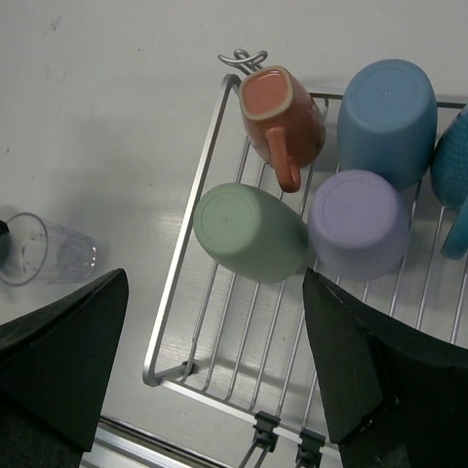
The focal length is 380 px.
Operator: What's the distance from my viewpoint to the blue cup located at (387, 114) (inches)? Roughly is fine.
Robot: 10in
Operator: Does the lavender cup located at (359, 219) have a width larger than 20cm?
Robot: no
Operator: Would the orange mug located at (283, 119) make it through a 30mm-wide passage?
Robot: no
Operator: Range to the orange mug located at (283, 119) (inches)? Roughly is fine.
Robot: 12in
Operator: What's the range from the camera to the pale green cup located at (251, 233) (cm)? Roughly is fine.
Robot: 26cm
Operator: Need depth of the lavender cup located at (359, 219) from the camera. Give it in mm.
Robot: 237mm
